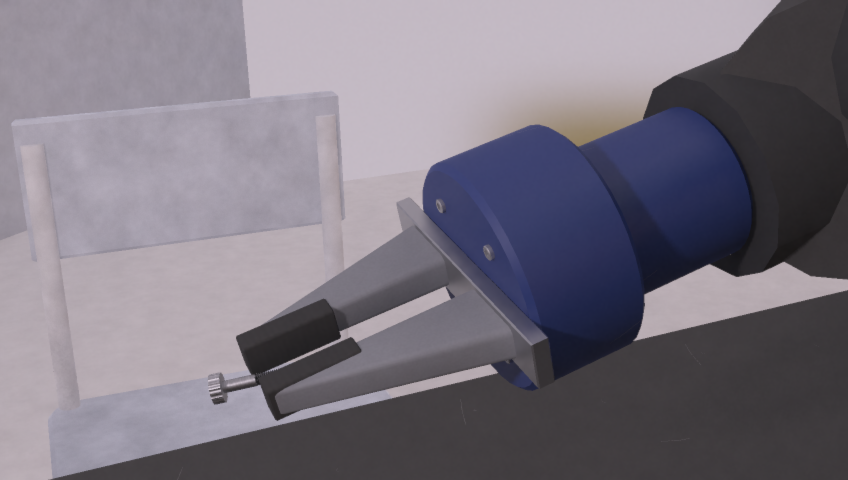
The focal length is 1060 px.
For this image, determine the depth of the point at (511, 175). 12.8 in
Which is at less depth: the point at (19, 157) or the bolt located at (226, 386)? the bolt located at (226, 386)
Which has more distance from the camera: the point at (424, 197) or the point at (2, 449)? the point at (2, 449)
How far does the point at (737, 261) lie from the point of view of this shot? 14.9 in
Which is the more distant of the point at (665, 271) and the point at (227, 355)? the point at (227, 355)
